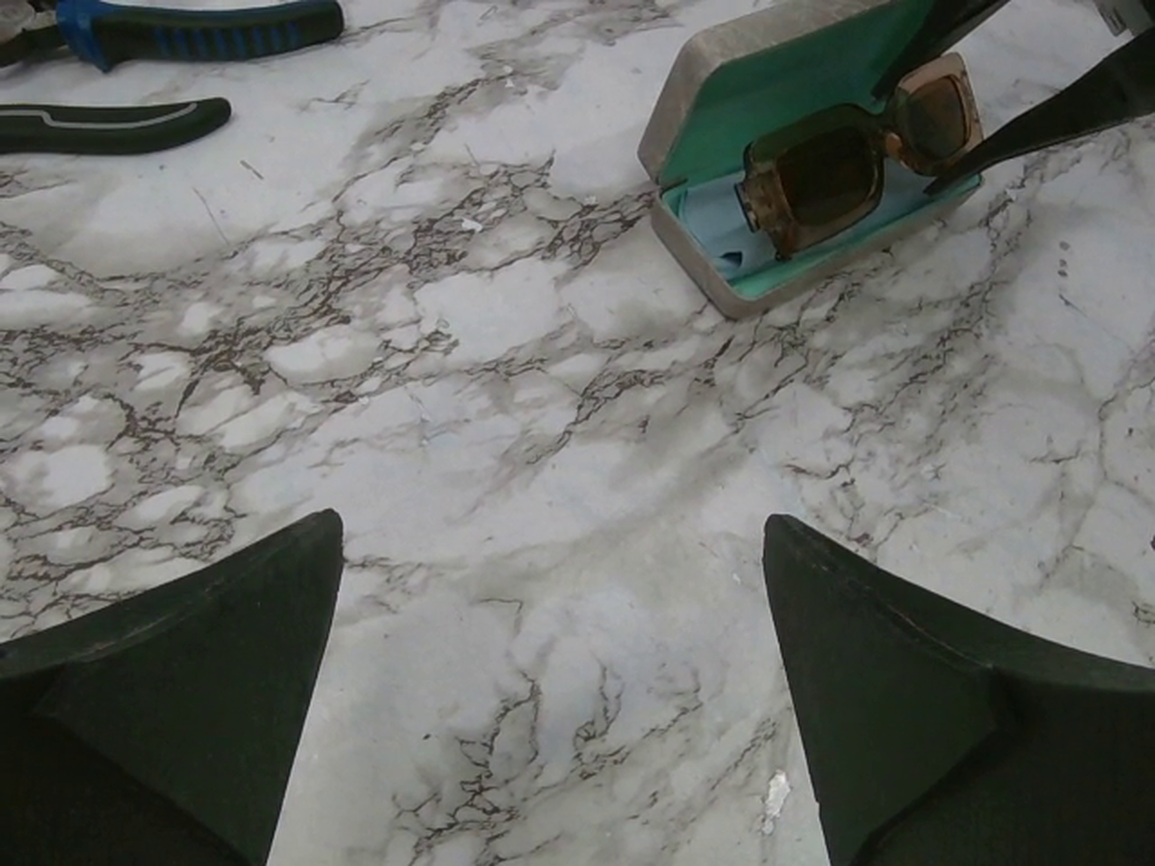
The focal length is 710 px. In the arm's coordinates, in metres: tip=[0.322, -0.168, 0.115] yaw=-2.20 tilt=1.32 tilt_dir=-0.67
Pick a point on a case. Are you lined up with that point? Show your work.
Case: pixel (767, 67)
Where the gripper would land if lowered vertically: (516, 624)
Offset right in the picture ≈ 0.080 m
Offset up in the picture ≈ 0.191 m
Picture right, in the arm's axes = (cos(yaw), sin(yaw)) = (cos(-2.20), sin(-2.20)) = (-0.589, -0.808)
Picture up, in the arm's axes = (-sin(yaw), cos(yaw)) = (0.808, -0.589)
Move = offset right × picture right + offset up × picture up = 0.080 × (-0.589, -0.808) + 0.191 × (0.808, -0.589) = (0.107, -0.177) m
New position = tip + move = (0.322, -0.168) + (0.107, -0.177) = (0.429, -0.345) m
Distance to move = √(0.107² + (-0.177)²) = 0.207 m
Lined up (within 0.02 m)? 0.207 ≥ 0.02, so no
